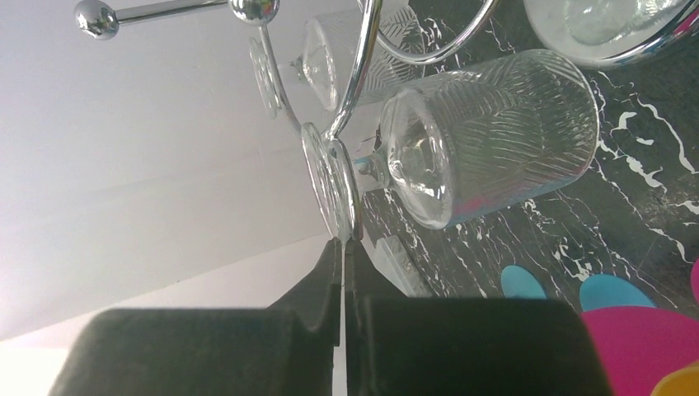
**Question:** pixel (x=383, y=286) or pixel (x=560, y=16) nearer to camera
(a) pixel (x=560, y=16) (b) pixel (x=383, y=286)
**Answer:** (b) pixel (x=383, y=286)

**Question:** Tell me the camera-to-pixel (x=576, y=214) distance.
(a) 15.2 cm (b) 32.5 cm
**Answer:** (b) 32.5 cm

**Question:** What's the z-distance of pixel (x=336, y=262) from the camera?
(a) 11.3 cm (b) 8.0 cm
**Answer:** (a) 11.3 cm

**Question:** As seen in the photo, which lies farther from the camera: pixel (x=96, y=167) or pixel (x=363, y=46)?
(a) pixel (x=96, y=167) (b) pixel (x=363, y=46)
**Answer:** (a) pixel (x=96, y=167)

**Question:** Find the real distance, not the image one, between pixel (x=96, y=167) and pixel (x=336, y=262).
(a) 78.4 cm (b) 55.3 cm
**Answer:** (b) 55.3 cm

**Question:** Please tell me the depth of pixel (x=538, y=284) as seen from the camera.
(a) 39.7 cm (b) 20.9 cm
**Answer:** (a) 39.7 cm

